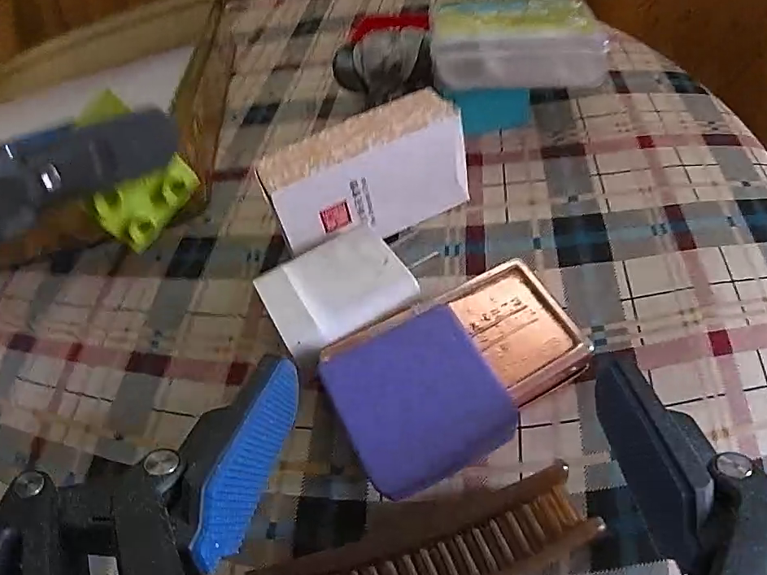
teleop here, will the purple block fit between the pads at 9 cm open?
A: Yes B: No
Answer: A
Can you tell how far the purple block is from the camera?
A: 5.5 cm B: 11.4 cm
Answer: B
